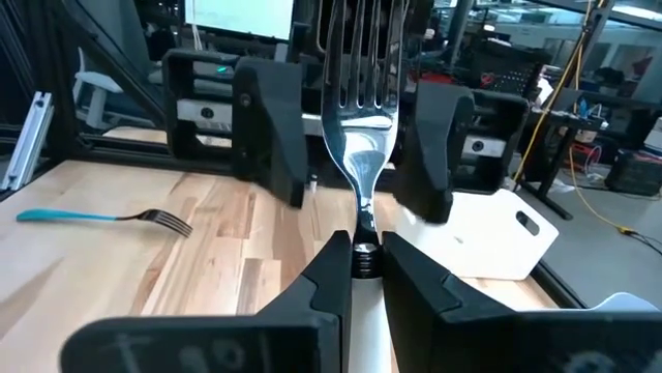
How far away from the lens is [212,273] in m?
0.386

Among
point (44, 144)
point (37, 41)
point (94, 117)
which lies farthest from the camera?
point (94, 117)

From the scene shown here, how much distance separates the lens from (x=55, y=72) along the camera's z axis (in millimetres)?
497

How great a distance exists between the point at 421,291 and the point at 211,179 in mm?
567

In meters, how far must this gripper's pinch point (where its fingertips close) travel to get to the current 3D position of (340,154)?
0.032

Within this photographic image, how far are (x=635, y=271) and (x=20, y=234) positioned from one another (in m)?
3.000

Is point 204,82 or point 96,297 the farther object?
point 96,297

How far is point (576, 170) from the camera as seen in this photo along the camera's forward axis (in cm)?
358.0

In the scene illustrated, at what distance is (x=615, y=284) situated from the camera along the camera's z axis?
2.041 meters

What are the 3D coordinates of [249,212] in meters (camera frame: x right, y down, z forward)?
(-0.132, 0.038, 0.510)

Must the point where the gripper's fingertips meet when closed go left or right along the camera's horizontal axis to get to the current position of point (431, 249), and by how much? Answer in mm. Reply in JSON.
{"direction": "right", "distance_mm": 111}

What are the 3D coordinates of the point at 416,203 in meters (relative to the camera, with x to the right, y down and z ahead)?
(0.029, 0.006, 0.124)

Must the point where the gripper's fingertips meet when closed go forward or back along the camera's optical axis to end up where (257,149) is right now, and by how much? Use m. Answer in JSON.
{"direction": "forward", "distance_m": 0.047}

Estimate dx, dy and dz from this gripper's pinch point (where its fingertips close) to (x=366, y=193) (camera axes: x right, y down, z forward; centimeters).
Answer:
(-0.1, -1.7, 0.4)

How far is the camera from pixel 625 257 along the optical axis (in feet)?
7.752

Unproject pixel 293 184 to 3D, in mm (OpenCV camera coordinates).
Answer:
(-14, -1, 106)

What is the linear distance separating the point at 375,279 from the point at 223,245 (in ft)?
1.224

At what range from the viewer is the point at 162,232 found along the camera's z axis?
434 millimetres

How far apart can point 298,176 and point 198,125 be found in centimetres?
8.9

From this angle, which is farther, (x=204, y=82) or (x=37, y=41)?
(x=37, y=41)

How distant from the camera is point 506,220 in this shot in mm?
542

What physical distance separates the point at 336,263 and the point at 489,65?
236.9cm

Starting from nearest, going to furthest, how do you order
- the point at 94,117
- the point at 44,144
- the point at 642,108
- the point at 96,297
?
the point at 96,297, the point at 44,144, the point at 94,117, the point at 642,108

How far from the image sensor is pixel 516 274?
468 mm

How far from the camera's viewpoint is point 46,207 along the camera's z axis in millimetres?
435

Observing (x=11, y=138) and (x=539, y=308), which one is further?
(x=11, y=138)

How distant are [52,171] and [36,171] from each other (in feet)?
0.059
